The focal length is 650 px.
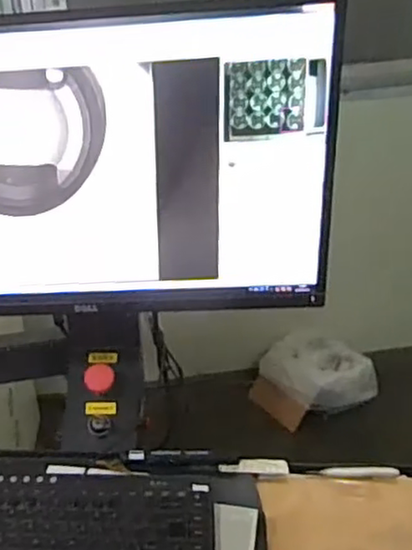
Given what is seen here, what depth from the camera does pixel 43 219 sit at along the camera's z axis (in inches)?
28.61

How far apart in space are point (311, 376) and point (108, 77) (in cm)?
161.2

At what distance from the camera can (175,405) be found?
89.49 inches

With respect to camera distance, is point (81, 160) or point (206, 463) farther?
point (206, 463)

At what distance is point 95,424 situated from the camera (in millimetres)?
807

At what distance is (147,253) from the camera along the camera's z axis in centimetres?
74.7

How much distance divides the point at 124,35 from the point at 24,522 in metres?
0.528

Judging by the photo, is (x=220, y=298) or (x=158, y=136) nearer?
(x=158, y=136)

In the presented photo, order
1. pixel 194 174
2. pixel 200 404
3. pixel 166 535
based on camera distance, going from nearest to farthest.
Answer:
1. pixel 166 535
2. pixel 194 174
3. pixel 200 404

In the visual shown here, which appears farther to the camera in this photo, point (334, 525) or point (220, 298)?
point (220, 298)

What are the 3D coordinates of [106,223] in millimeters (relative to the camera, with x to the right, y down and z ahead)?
(-114, -59, 734)

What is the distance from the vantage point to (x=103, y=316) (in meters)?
0.883

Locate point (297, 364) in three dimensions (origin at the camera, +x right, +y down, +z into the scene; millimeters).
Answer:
(296, 300, 2213)

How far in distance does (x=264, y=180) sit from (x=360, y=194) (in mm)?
1873

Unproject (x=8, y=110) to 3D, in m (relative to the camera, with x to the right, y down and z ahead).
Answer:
(-0.211, -0.176, 0.683)

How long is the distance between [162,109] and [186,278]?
7.46 inches

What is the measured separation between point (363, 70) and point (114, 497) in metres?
2.031

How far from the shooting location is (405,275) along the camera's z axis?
2.358 metres

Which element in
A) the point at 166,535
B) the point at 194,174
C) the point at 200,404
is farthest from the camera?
the point at 200,404

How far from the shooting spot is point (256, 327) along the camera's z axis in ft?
7.494

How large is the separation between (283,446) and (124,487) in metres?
1.442

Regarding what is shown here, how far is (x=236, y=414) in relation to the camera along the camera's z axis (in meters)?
2.278

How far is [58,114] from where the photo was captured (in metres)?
0.682
